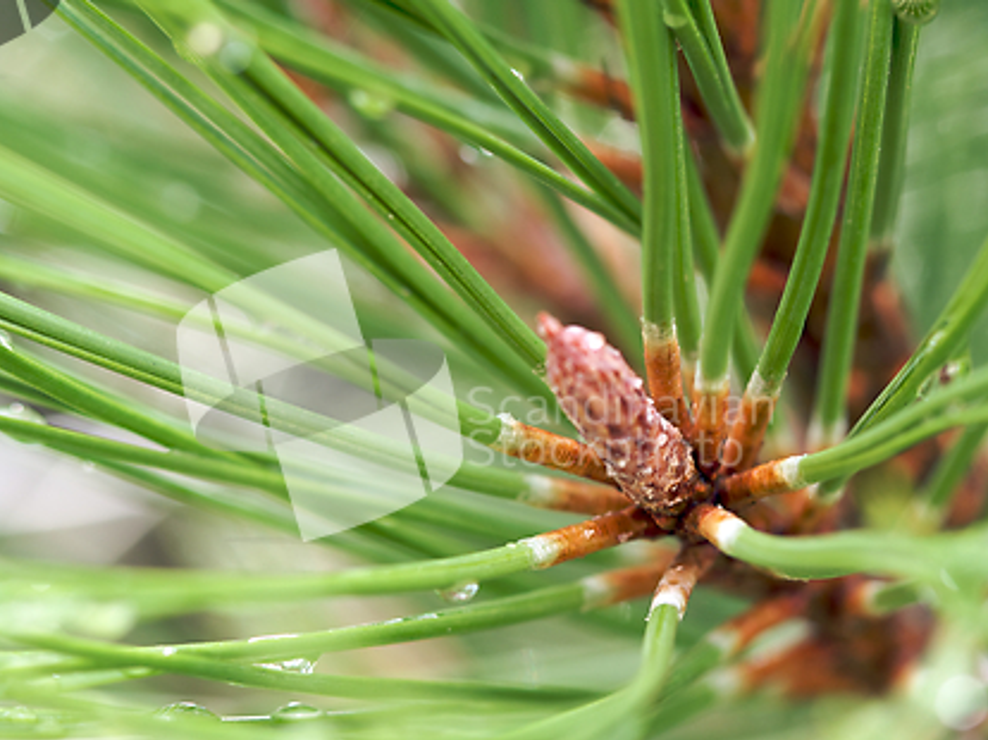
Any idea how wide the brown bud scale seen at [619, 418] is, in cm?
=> Looks like 0.5 cm.
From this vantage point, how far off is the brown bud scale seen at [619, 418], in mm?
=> It's about 79 mm away.
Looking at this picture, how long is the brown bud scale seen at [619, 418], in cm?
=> Looks like 1.5 cm.
